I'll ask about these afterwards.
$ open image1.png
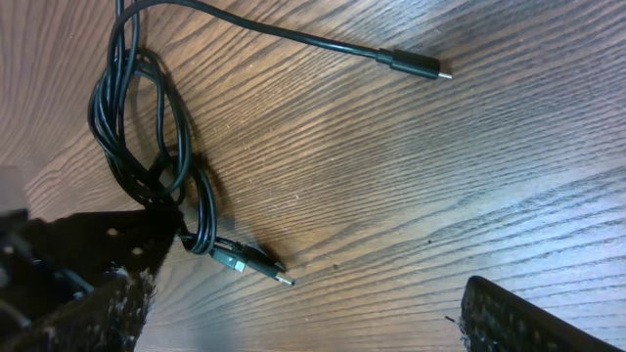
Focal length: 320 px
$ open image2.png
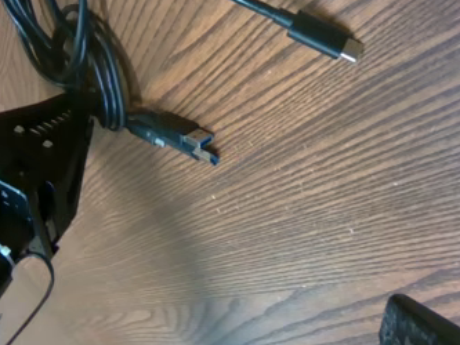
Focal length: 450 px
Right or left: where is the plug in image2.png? left
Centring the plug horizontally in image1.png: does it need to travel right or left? left
